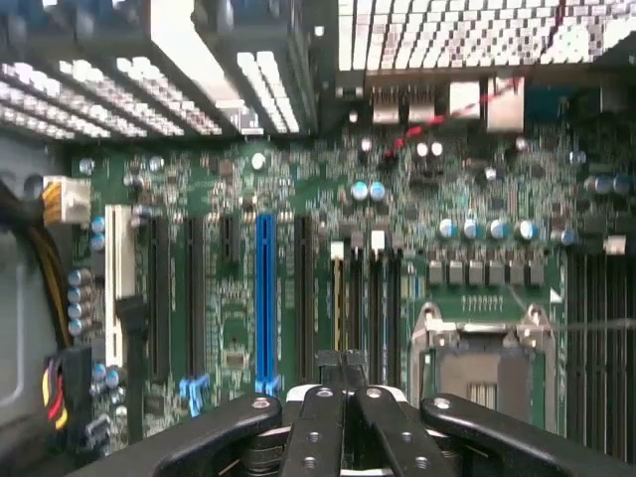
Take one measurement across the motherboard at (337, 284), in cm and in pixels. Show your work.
Physical size ≈ 28.1 cm
Edges: (70, 293), (583, 277)
Apparent size = sqrt((583 - 70)^2 + (293 - 277)^2) = 513 px
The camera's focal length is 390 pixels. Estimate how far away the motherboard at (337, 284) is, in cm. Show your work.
Distance = focal length * physical size / apparent size = 390 * 28.1 / 513 = 21.4 cm
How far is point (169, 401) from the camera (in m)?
0.22
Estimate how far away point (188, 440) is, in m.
0.08
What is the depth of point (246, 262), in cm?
22.0
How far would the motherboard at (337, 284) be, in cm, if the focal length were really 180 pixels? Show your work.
Distance = focal length * physical size / apparent size = 180 * 28.1 / 513 = 9.9 cm
